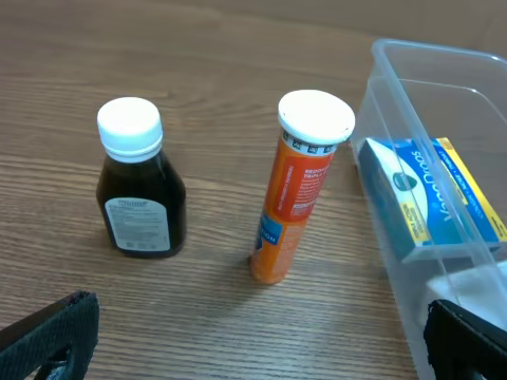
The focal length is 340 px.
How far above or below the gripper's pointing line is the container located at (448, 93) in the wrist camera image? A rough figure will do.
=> Up by 10 mm
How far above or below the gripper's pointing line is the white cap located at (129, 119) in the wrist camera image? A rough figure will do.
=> Up by 30 mm
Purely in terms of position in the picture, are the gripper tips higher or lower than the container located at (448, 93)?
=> Lower
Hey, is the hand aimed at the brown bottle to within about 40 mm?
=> No
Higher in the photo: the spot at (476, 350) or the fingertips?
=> The fingertips
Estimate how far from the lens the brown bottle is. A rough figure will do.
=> ~186 mm
